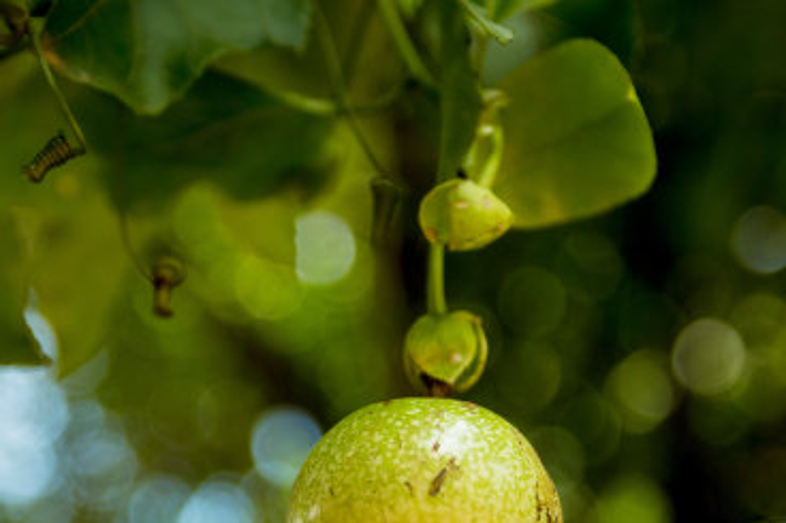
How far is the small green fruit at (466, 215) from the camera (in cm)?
99.9
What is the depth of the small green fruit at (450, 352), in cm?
102.4
